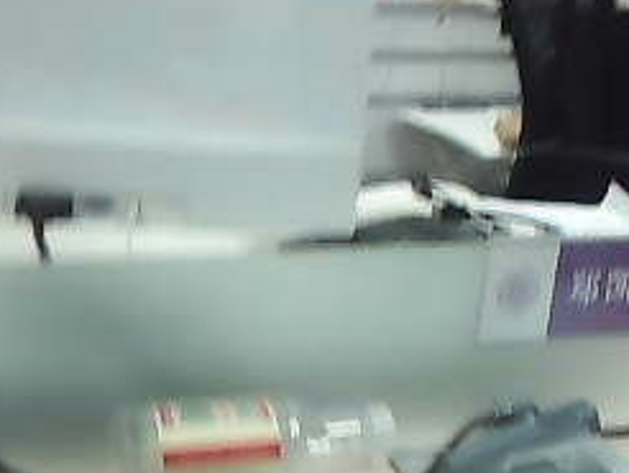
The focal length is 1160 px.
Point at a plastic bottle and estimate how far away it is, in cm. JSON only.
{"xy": [195, 441], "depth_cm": 77.2}
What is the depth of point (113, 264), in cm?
76.9
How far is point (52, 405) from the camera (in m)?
0.801
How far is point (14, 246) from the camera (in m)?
0.909
